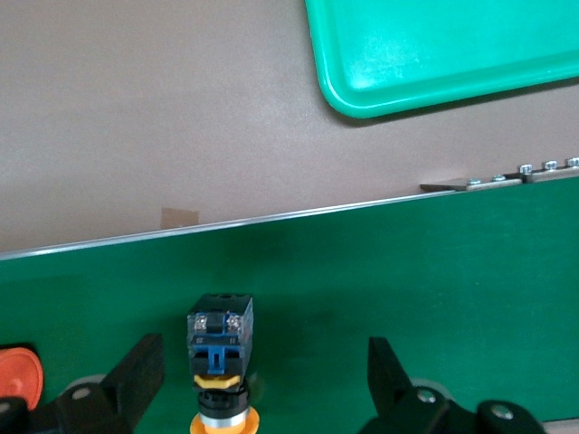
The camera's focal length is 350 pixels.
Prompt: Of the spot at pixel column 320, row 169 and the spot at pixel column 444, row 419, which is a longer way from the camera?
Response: spot at pixel column 320, row 169

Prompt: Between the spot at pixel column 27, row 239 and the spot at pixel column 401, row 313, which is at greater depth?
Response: spot at pixel column 27, row 239

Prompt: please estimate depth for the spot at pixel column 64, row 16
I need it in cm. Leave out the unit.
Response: 25.4

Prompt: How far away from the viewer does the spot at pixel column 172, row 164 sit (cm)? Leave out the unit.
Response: 26.8

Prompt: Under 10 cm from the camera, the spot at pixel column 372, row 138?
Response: no

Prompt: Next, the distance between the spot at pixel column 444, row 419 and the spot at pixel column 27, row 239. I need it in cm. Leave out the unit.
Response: 31.3

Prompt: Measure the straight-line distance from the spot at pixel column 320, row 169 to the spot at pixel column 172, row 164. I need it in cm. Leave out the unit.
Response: 11.4

